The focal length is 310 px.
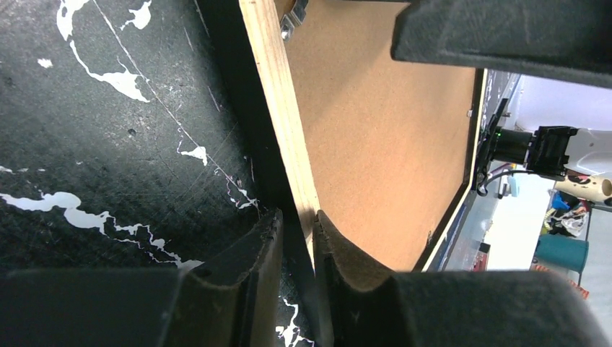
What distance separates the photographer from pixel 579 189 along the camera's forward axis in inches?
91.21

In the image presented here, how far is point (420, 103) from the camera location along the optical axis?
0.26 metres

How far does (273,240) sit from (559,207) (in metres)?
3.11

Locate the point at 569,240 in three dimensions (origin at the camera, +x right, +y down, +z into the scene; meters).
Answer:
(2.006, 0.475, 2.298)

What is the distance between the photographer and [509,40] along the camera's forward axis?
81 millimetres

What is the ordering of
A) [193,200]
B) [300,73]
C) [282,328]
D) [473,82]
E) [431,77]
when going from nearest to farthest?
[193,200], [300,73], [282,328], [431,77], [473,82]

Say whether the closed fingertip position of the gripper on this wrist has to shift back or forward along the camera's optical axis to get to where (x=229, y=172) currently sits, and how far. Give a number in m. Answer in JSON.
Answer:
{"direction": "back", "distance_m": 0.021}

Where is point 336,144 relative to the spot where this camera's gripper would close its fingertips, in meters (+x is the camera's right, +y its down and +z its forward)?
(0.023, -0.035, 0.025)

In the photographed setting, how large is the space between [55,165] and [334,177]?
0.13 m

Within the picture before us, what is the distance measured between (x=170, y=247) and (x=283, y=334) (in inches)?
4.36

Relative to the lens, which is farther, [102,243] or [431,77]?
[431,77]

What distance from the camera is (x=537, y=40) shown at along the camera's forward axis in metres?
0.08

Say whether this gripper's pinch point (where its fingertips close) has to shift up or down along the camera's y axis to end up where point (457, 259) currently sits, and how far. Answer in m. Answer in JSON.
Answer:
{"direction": "down", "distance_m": 0.159}

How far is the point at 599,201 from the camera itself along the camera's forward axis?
2291 millimetres

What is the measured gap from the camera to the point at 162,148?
10.3 centimetres

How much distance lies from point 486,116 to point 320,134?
492 millimetres

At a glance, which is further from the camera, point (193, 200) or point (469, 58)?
point (193, 200)

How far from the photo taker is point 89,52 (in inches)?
3.21

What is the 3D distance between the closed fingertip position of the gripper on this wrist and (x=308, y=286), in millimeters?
55

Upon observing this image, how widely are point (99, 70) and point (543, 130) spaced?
0.66 m

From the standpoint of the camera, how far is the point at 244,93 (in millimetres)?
114

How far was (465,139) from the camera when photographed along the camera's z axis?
42.3cm

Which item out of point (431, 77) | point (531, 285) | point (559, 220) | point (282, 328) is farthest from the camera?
point (559, 220)

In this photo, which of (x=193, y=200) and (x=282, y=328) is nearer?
(x=193, y=200)

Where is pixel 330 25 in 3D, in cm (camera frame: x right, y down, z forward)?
(1.4, -7.0, 14.5)

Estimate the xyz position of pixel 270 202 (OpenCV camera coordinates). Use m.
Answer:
(-0.014, 0.012, 0.147)

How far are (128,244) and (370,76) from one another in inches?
6.00
